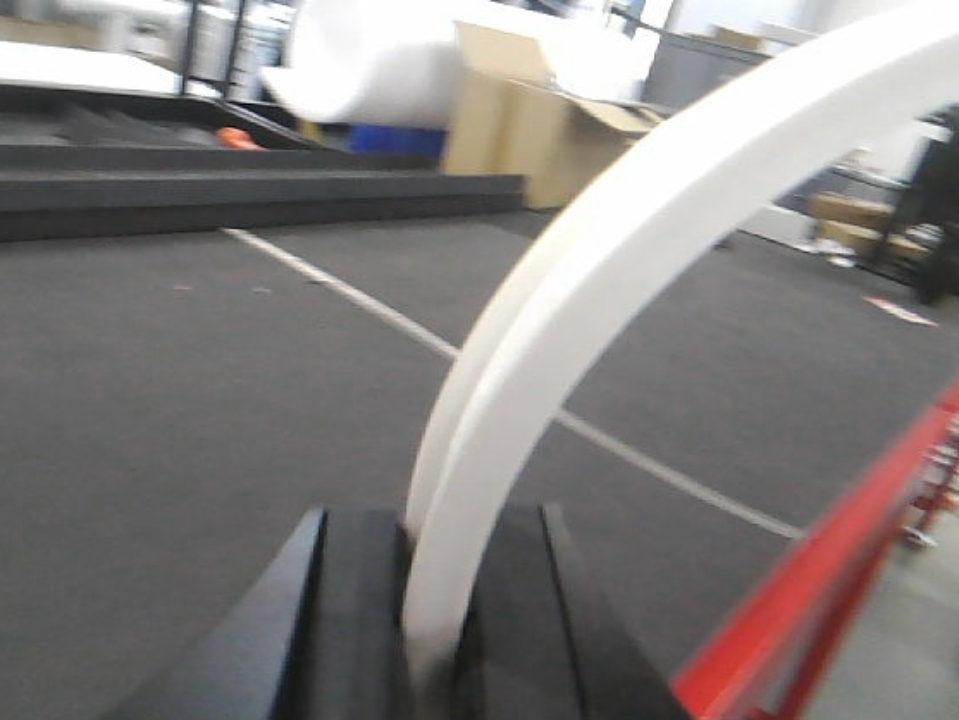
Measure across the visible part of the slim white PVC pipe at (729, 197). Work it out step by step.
Physical size ~ 8.3 cm
Edges: (411, 535), (911, 6)
Apparent size = sqrt((911 - 411)**2 + (535 - 6)**2) = 728 px
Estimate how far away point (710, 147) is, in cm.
8.8
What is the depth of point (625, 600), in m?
0.643
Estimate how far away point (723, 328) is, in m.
1.362
